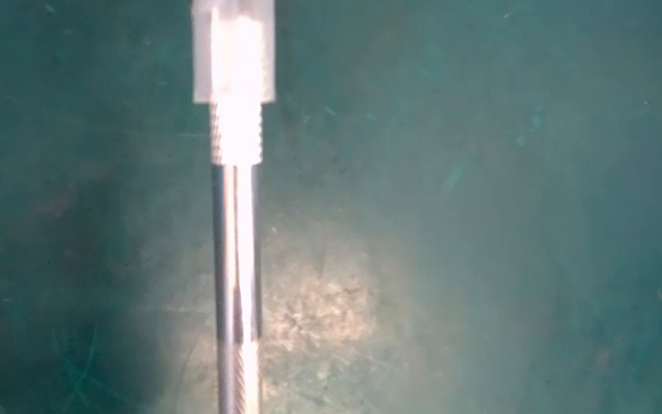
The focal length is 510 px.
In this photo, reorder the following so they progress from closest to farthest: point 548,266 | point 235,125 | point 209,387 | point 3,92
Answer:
point 235,125 < point 3,92 < point 209,387 < point 548,266

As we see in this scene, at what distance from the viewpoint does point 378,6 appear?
0.149 m

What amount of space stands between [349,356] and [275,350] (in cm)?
2.2

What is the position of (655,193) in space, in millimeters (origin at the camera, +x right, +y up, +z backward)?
(106, 5, -196)

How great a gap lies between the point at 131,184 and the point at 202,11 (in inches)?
2.29

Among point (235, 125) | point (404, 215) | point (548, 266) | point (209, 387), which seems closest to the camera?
point (235, 125)

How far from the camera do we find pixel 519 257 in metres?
0.173

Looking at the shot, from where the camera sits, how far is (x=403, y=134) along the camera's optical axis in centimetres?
15.4

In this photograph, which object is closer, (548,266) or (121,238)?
(121,238)

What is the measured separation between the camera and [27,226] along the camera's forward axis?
0.364ft

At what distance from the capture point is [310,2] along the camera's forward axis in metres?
0.140

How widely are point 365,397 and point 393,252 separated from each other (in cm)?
3.9

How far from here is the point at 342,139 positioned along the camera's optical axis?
5.74 inches

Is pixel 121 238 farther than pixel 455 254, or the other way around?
pixel 455 254

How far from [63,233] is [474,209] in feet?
0.385

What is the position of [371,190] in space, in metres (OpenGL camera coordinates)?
(0.010, 0.004, -0.150)

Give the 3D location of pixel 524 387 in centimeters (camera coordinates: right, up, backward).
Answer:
(5.8, -5.2, -17.6)

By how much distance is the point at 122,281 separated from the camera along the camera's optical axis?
121mm

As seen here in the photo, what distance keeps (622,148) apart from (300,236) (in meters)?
0.117

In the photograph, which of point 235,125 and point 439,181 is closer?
point 235,125

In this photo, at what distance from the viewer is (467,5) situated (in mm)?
162

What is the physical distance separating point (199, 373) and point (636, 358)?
149 mm

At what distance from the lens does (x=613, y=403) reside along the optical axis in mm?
192
